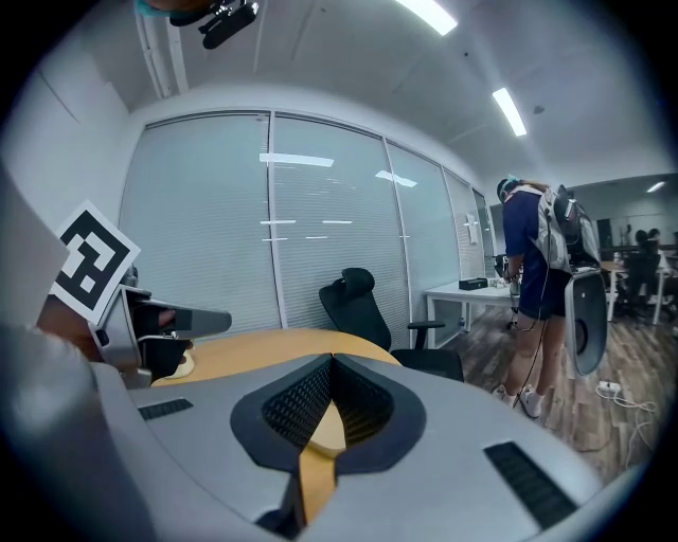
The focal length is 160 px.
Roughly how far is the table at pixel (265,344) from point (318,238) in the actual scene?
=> 28.3 inches
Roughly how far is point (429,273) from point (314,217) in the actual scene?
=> 49.7 inches
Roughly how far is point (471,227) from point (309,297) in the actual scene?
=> 105.0 inches
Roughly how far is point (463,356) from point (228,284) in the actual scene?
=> 85.7 inches
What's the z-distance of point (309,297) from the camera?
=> 41.0 inches
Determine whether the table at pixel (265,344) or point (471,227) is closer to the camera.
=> The table at pixel (265,344)
